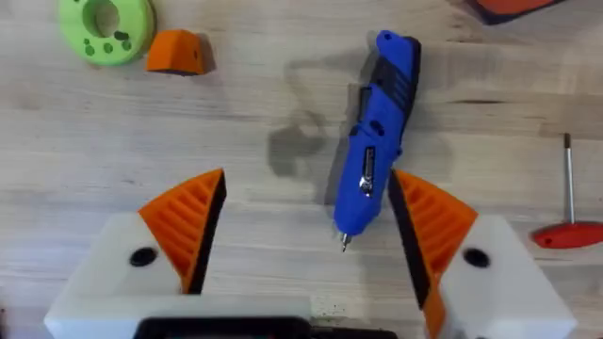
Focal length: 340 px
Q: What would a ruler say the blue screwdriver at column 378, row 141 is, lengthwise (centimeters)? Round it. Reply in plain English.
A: The overall length of the blue screwdriver at column 378, row 141 works out to 20 centimeters.
